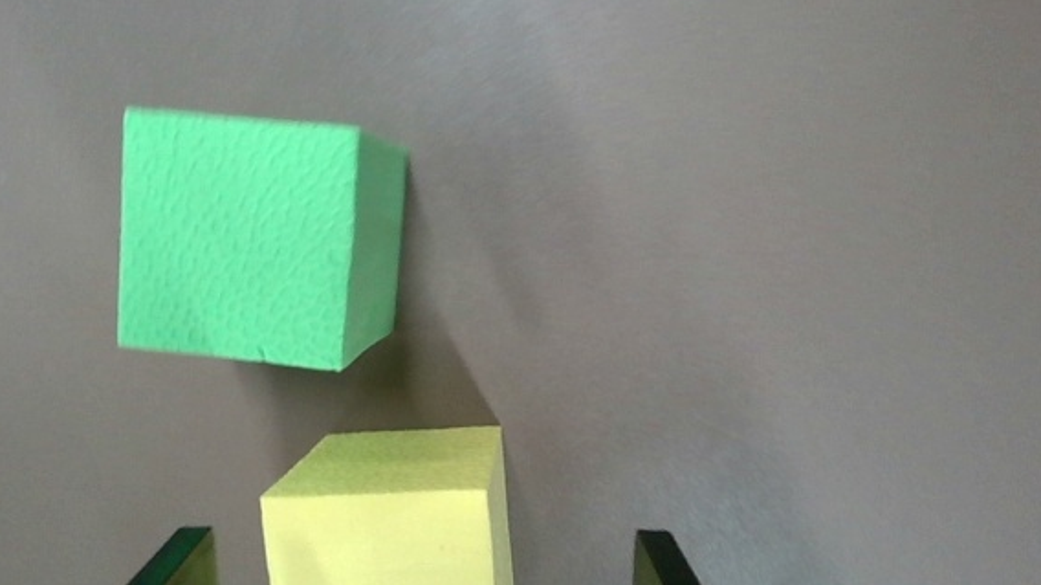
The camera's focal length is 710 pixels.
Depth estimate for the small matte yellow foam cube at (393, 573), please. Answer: 18.4 centimeters
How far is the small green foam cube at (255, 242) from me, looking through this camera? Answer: 17.5 centimeters
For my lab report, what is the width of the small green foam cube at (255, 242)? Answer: 8.1 centimeters
